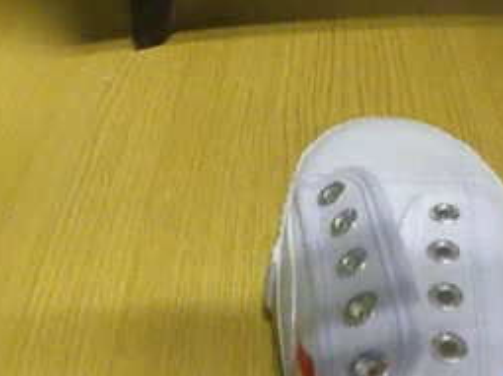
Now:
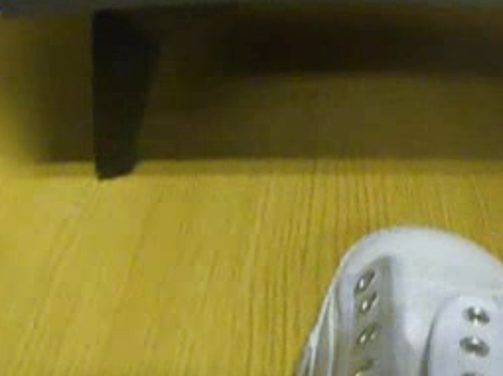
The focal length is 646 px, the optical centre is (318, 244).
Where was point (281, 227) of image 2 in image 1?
[309, 75]
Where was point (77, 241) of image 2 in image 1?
[124, 101]
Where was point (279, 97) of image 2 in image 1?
out of view
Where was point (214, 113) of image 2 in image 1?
out of view
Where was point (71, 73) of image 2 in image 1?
out of view
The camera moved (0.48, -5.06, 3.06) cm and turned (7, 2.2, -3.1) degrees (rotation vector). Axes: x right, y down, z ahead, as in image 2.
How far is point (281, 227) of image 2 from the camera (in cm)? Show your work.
Match in image 1: (309, 75)
Lens distortion: too large to triangulate
Depth: about 29.8 cm
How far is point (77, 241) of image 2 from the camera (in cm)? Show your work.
Match in image 1: (124, 101)
Lens distortion: too large to triangulate
Depth: about 29.3 cm
